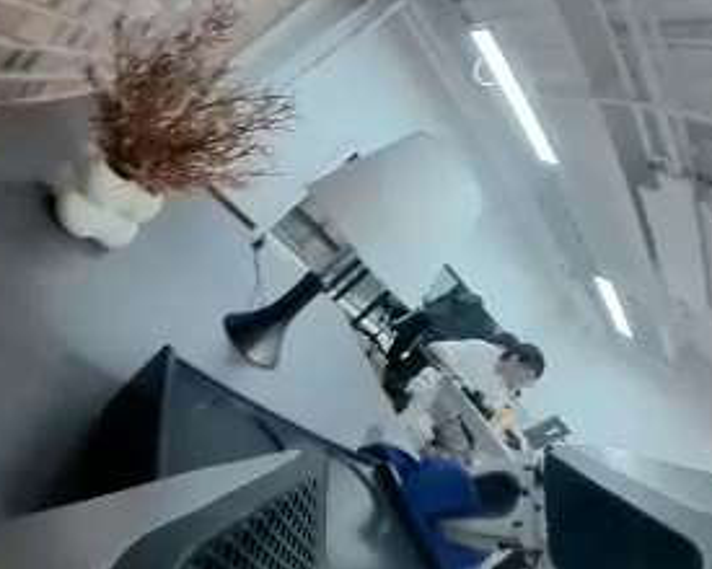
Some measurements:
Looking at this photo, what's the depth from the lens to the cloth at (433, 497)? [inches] Somewhere near 14.8 inches.
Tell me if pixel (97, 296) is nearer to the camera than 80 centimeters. Yes
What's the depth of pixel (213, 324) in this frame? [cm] Estimated at 50.1 centimeters.
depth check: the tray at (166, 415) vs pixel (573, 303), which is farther Pixel (573, 303), I'd say.
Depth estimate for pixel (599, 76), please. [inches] 77.4 inches or so.
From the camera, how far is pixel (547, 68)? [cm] Maybe 246.6 centimeters.
